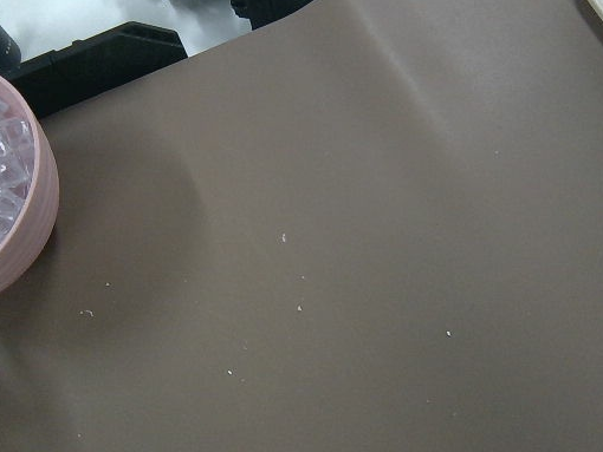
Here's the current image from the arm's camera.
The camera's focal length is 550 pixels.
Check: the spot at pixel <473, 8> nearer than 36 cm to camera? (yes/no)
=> No.
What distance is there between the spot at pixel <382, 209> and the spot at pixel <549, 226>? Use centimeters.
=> As the crow flies, the spot at pixel <382, 209> to the spot at pixel <549, 226> is 13.2 cm.
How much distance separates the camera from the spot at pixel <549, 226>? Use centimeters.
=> Measured from the camera, the spot at pixel <549, 226> is 43.2 cm away.
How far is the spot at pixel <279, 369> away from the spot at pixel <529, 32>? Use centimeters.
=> The spot at pixel <529, 32> lies at a distance from the spot at pixel <279, 369> of about 37.1 cm.
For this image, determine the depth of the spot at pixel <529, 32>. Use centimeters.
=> The spot at pixel <529, 32> appears at a camera distance of 49.5 cm.
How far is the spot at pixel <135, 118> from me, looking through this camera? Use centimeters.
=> The range from the camera to the spot at pixel <135, 118> is 49.9 cm.
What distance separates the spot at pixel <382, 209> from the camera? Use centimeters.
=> The scene depth at the spot at pixel <382, 209> is 44.9 cm.
